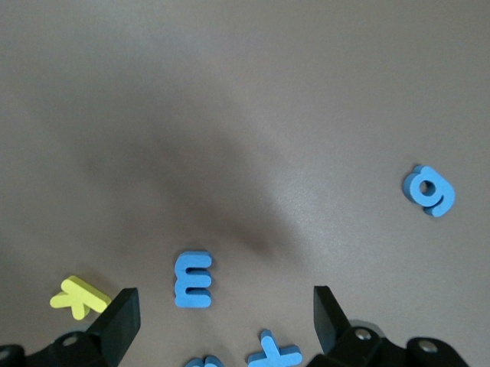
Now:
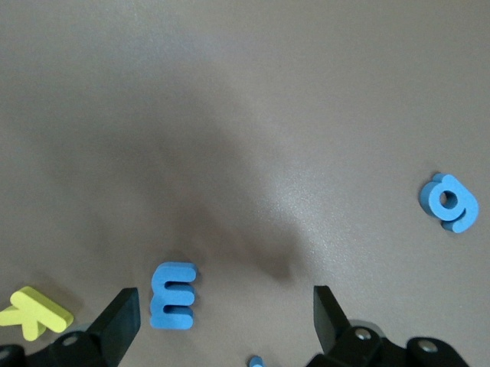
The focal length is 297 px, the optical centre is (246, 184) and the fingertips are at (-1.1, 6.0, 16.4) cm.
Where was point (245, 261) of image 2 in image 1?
[252, 249]
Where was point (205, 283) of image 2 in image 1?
[219, 269]
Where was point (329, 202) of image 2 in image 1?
[323, 195]
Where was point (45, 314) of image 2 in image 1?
[89, 298]
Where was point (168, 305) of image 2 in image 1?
[189, 287]
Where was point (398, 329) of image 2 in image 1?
[389, 303]
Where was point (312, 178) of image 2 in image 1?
[307, 175]
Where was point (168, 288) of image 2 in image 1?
[189, 273]
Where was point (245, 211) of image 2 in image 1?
[250, 206]
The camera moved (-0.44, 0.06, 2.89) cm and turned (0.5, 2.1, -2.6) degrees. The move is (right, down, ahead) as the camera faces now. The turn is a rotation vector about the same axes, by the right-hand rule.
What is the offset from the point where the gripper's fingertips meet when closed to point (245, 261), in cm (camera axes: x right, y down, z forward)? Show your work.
In image 1: (252, 249)
Lens distortion: small
With the camera's turn undone = (252, 249) rotated by (-0.5, -2.1, 2.6) degrees = (238, 252)
Parallax in y = 252 - 261 = -9 px, too small to triangulate
Estimated depth: about 17.1 cm
Right of the camera = (x - centre x) * depth / focal length = (245 - 246) * 17.1 / 297 = -0.1 cm
Down from the camera = (y - centre y) * depth / focal length = (261 - 184) * 17.1 / 297 = 4.4 cm
From the fingertips = (right, down, depth) - fingertips = (-0.1, 4.4, 17.1) - (-1.1, 6.0, 16.4) = (1.0, -1.6, 0.7) cm
Between the fingers? maybe
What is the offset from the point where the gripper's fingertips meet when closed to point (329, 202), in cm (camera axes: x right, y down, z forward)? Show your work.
In image 1: (323, 195)
Lens distortion: small
With the camera's turn undone = (323, 195) rotated by (-0.5, -2.1, 2.6) degrees = (311, 201)
Parallax in x = 311 - 329 = -18 px
Pixels from centre = 311 - 246 = 65 px
Depth = (focal length * move right - pixels from centre * move ahead) / parallax = (297 * (-0.44) - 65 * 2.89) / (-18) = (-130.68 - 187.85) / (-18) = -318.53 / (-18) = 17.7 cm
Right of the camera = (x - centre x) * depth / focal length = (329 - 246) * 17.7 / 297 = 4.9 cm
Down from the camera = (y - centre y) * depth / focal length = (202 - 184) * 17.7 / 297 = 1.1 cm
From the fingertips = (right, down, depth) - fingertips = (4.9, 1.1, 17.7) - (-1.1, 6.0, 16.4) = (6.0, -4.9, 1.3) cm
Between the fingers? no
